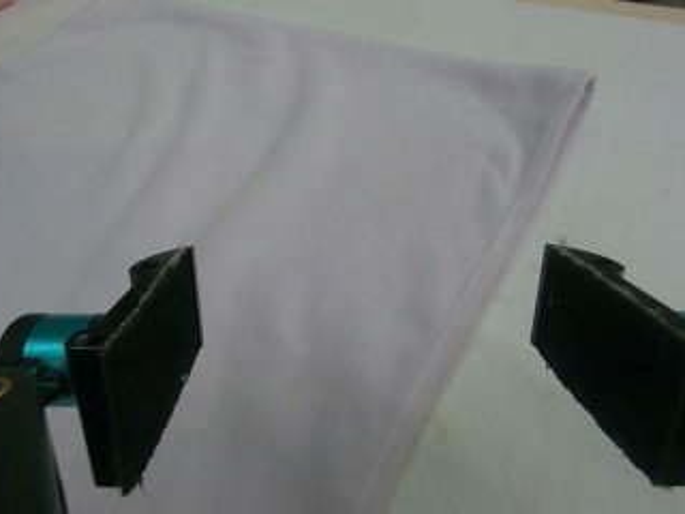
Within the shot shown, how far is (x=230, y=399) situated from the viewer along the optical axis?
153 millimetres

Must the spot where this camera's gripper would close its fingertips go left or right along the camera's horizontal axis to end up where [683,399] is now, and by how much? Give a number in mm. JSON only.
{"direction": "right", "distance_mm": 45}

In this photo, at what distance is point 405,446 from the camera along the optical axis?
14.1 cm

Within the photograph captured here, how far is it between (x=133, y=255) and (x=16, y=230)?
0.221ft

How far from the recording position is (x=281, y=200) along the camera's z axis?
0.214 m

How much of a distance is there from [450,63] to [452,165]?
98 mm

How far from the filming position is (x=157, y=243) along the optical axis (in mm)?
201

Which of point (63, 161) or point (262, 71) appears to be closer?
point (63, 161)

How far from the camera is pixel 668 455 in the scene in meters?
0.070

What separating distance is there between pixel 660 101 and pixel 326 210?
0.186m

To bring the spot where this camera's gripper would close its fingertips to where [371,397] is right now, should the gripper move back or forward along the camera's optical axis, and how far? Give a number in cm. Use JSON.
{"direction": "forward", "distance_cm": 3.8}

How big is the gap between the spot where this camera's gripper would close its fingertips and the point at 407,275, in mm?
73

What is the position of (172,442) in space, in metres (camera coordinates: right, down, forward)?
(-0.054, 0.059, 0.144)

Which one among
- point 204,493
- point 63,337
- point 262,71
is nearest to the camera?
point 63,337

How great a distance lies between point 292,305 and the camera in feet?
0.577

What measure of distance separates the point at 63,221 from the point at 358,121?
0.157 metres

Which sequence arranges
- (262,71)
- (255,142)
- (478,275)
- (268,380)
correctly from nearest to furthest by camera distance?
(268,380) → (478,275) → (255,142) → (262,71)

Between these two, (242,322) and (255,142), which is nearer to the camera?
(242,322)

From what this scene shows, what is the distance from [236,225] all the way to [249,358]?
0.067 metres

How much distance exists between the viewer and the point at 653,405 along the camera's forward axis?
0.072 meters

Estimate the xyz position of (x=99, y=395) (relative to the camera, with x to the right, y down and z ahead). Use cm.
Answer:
(-3.5, 2.0, 6.5)

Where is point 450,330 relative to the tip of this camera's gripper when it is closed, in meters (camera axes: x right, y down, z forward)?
(0.035, 0.020, 0.053)

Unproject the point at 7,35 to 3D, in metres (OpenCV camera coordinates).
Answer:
(-0.271, -0.180, 0.360)

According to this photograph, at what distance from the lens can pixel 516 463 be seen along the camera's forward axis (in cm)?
13.6

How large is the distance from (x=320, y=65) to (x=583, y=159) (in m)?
0.164

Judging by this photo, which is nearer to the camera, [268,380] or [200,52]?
[268,380]

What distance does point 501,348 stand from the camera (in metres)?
0.160
